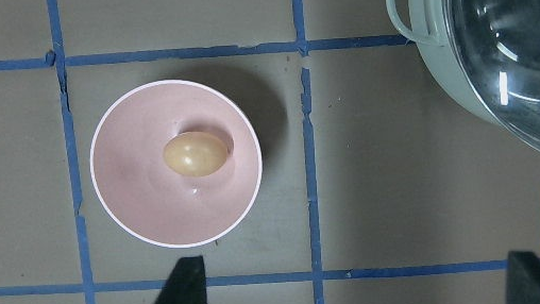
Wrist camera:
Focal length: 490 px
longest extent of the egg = 5.9 cm
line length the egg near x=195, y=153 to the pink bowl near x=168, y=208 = 6.5 cm
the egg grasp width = 4.1 cm
